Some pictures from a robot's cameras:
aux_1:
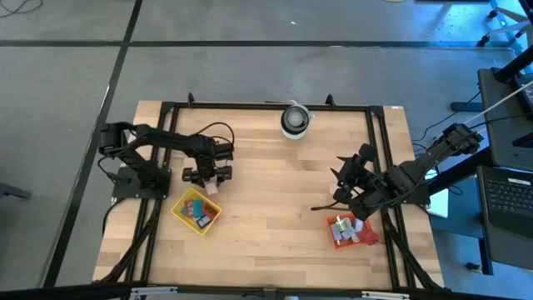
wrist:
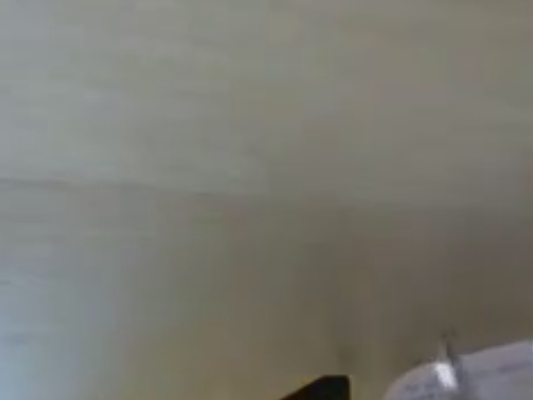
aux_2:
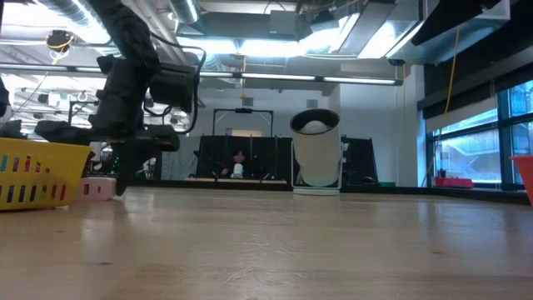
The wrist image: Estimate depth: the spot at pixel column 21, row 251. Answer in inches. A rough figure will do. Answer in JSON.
{"value_in": 4}
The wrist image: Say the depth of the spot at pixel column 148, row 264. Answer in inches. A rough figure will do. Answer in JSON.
{"value_in": 4}
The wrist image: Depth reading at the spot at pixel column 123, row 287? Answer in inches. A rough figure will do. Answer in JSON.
{"value_in": 4}
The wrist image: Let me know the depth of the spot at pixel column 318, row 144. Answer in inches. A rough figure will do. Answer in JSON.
{"value_in": 4}
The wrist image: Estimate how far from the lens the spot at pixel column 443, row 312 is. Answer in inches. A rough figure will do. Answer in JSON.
{"value_in": 4}
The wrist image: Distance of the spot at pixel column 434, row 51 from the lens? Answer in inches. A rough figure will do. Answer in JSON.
{"value_in": 3}
